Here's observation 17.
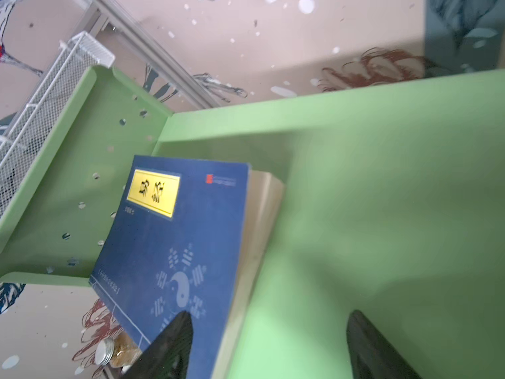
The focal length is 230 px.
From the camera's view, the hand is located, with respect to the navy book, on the right.
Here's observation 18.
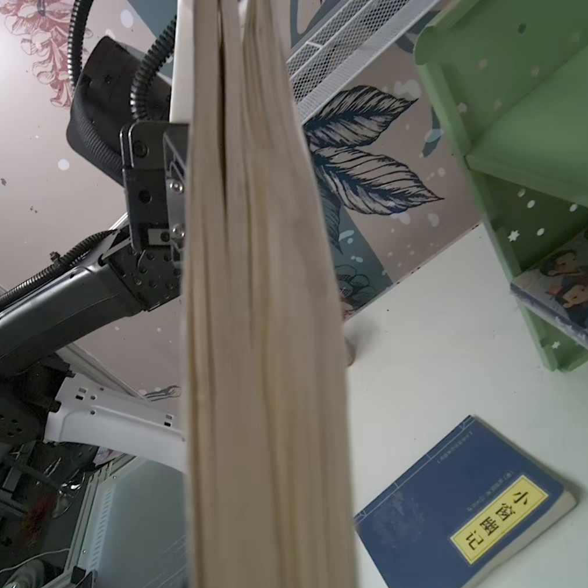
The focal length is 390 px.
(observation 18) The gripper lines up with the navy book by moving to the right.
